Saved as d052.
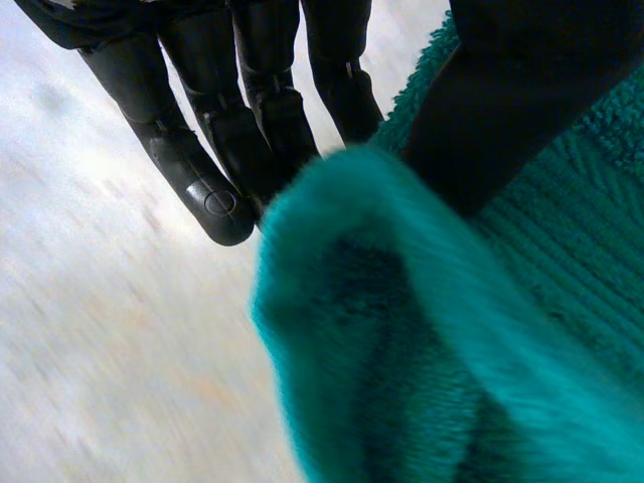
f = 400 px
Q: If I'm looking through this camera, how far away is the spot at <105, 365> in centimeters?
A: ~53.9 centimetres
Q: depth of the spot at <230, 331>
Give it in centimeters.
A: ~53.0 centimetres
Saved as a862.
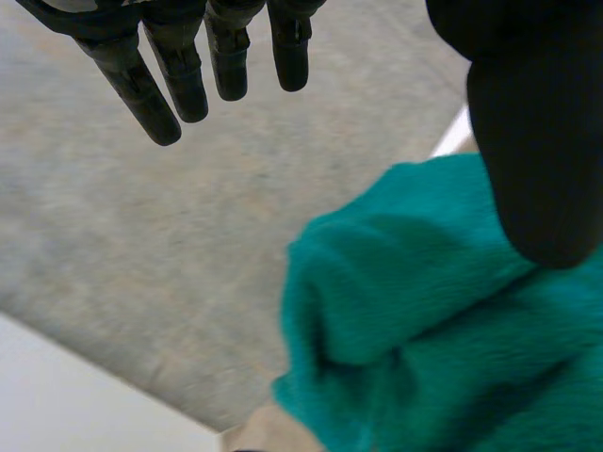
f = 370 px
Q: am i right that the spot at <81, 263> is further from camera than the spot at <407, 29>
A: Nope
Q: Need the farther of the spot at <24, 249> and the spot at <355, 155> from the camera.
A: The spot at <355, 155>
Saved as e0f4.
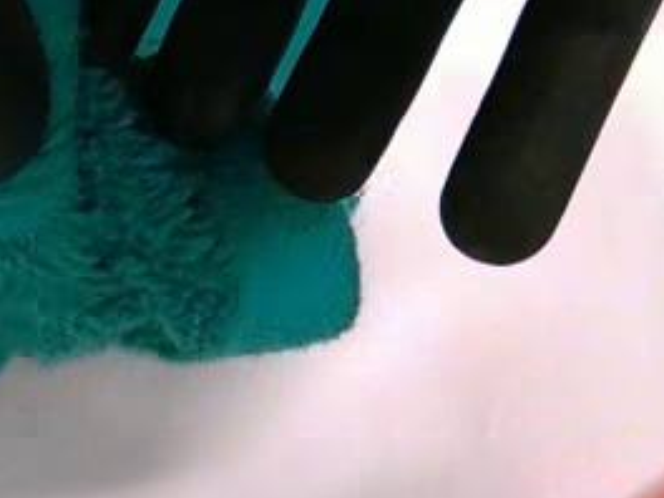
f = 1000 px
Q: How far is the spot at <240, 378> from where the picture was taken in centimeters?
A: ~24.5 centimetres
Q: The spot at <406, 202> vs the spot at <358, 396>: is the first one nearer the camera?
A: Nope
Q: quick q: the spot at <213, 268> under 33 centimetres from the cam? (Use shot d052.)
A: Nope
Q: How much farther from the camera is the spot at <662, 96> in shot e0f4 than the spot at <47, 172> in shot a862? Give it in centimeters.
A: 9.5 centimetres
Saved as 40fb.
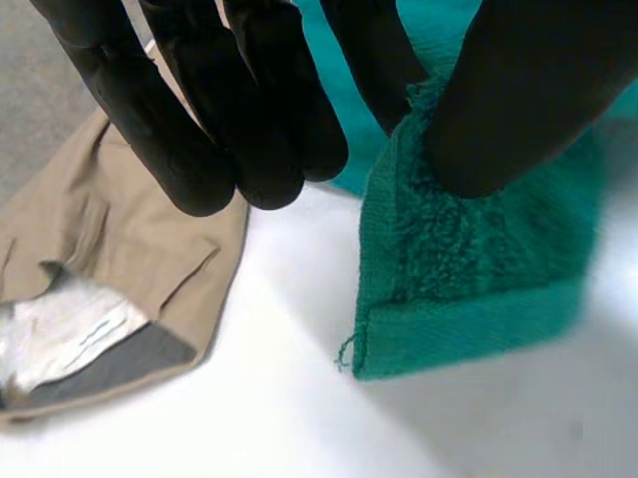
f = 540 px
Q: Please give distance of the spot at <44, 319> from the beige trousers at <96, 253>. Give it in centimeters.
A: ~7.3 centimetres
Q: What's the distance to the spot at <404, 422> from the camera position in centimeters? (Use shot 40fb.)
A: ~22.3 centimetres
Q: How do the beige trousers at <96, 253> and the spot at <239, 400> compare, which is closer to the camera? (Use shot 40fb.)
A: The spot at <239, 400>
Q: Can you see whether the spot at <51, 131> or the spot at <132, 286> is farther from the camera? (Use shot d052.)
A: The spot at <51, 131>
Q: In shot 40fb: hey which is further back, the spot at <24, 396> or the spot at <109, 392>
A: The spot at <24, 396>
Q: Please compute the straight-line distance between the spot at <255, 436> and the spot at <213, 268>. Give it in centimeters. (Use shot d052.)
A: ~22.9 centimetres
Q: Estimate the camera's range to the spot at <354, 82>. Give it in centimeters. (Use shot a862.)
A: ~48.7 centimetres
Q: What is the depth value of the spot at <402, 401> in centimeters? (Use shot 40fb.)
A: ~22.6 centimetres
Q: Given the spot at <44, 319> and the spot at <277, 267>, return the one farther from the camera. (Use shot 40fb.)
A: The spot at <44, 319>
